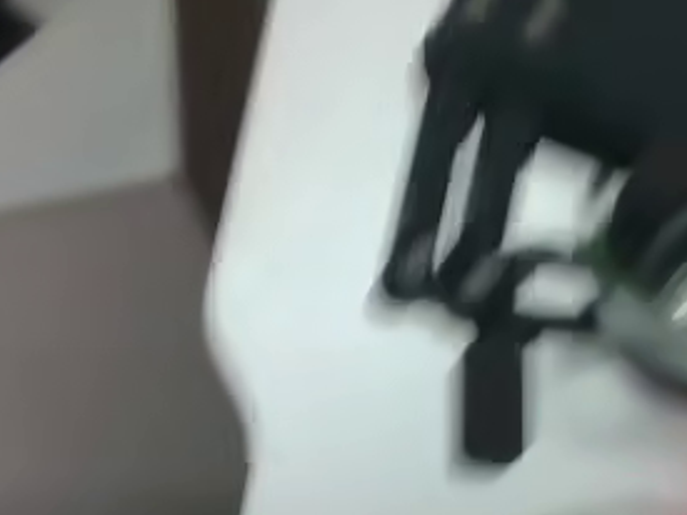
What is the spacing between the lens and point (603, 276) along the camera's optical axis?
373mm

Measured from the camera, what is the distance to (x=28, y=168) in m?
0.76

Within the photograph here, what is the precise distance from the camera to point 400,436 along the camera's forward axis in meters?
0.40

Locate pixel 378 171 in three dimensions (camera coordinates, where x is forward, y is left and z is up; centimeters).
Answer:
(45.5, -1.0, 2.6)

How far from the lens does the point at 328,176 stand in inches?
18.07

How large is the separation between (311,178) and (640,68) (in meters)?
0.21

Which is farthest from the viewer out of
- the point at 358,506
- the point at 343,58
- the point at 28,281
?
the point at 28,281

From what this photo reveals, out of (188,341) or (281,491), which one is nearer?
(281,491)

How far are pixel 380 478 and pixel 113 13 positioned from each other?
0.46m

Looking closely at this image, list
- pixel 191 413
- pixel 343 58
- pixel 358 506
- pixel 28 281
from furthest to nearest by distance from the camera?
pixel 191 413, pixel 28 281, pixel 343 58, pixel 358 506

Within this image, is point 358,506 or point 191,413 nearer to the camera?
point 358,506

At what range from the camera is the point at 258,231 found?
1.489 ft

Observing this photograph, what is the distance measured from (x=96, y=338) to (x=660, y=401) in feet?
1.67

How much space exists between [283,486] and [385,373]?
42 millimetres

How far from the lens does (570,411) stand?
0.40 meters

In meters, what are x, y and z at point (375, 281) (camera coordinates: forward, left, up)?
(0.433, -0.009, -0.007)

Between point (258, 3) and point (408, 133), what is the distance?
58.6 cm

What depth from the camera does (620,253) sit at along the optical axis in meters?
0.39

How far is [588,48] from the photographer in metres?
0.26

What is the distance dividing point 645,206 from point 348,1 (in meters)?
0.15

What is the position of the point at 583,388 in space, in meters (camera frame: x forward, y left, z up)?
(0.397, -0.064, -0.035)

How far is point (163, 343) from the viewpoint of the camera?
858 mm
